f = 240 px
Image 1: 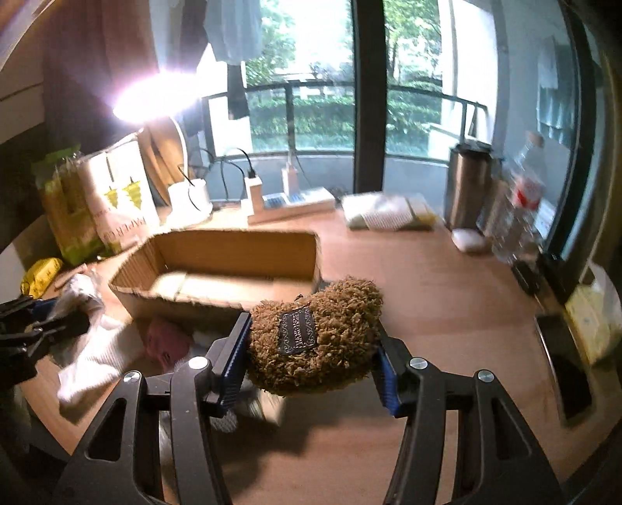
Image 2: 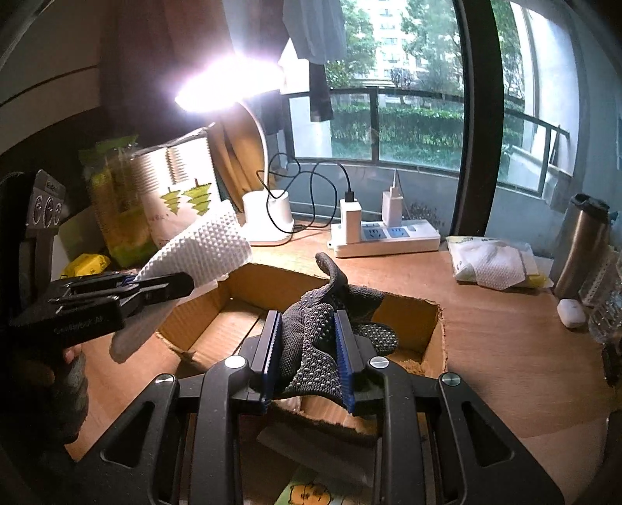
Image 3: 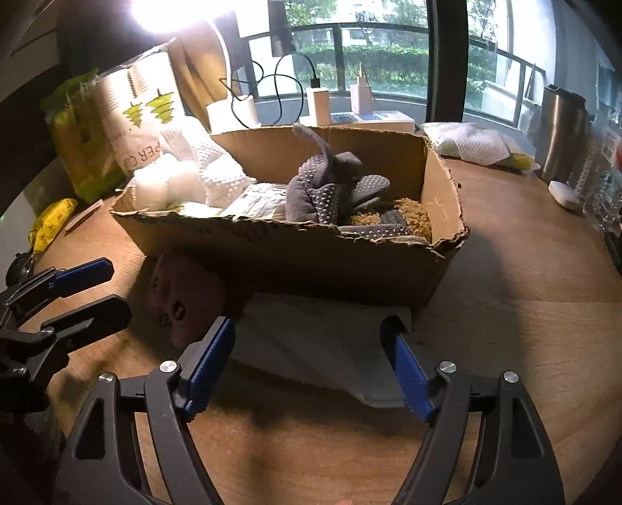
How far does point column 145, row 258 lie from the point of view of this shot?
around 20.5 centimetres
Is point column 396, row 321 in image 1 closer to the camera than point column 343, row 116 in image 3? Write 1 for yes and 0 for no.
1
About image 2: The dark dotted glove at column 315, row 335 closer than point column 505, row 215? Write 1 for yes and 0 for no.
1
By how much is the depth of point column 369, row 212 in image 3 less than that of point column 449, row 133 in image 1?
146.2 centimetres
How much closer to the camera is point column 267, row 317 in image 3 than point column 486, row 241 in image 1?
19.9 centimetres
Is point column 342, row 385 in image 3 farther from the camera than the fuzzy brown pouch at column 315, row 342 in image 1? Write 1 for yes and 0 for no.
1
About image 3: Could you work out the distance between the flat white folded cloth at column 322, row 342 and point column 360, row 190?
around 10.3 centimetres
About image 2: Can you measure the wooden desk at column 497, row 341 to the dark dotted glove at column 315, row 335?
around 25.8 centimetres
